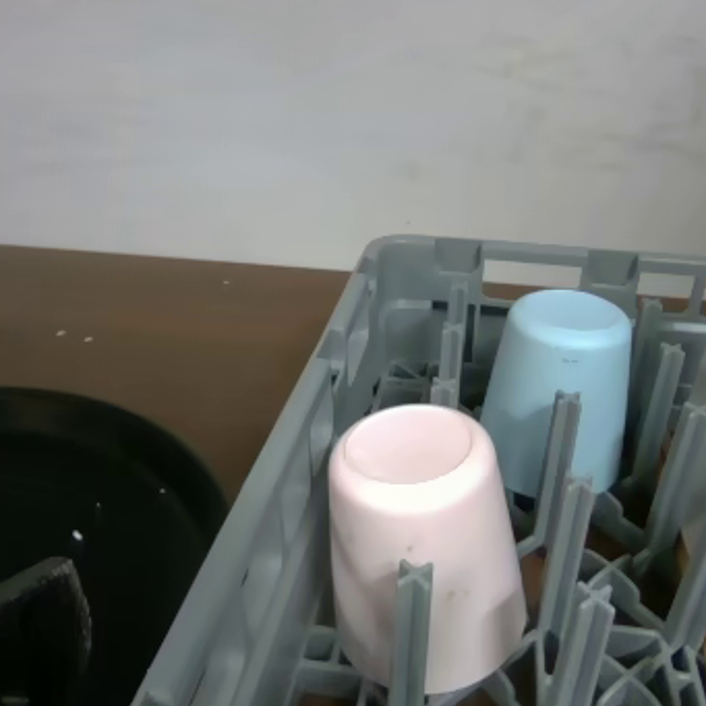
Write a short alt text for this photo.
Pastel cups sit upside down in a grey plastic rack beside a round black tray-like object.
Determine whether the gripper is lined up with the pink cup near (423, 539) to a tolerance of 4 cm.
no
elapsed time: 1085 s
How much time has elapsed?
1085 seconds have elapsed.
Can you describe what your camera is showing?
A grey plastic rack with upturned pink and blue cups sits on a brown surface against a pale wall, with a round black object to the left.
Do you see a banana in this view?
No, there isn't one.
